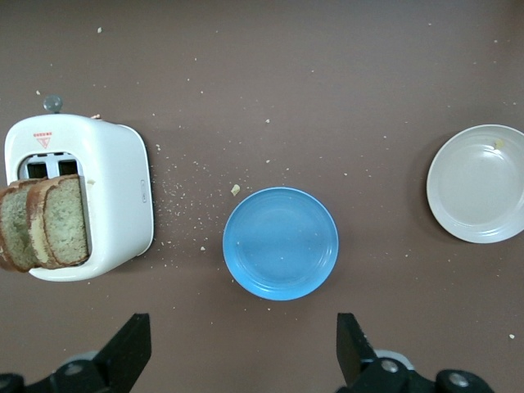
<question>Which is farther away in this picture, the beige plate at (477, 184) or the white toaster at (110, 189)?</question>
<answer>the beige plate</answer>
<question>How distant is the white toaster at (110, 189) from the blue plate at (282, 241)?</question>
<answer>approximately 28.7 centimetres</answer>
<question>Can I get the width of the blue plate at (282, 241)?</question>
<answer>approximately 19.9 centimetres</answer>
<question>Camera distance of the blue plate at (282, 241)?</question>
<answer>approximately 56.0 centimetres</answer>
